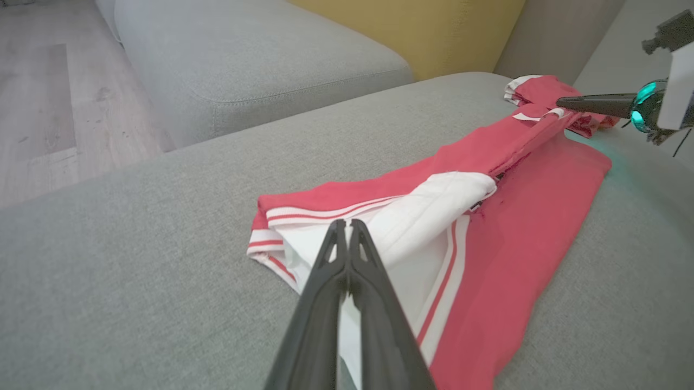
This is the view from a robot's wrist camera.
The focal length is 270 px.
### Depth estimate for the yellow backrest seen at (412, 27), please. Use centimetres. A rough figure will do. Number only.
69

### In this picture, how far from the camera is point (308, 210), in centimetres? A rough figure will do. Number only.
20

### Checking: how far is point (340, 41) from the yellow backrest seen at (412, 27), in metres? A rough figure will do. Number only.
0.20

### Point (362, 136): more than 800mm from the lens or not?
no

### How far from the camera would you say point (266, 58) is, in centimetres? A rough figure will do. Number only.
52

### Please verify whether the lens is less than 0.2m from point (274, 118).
no

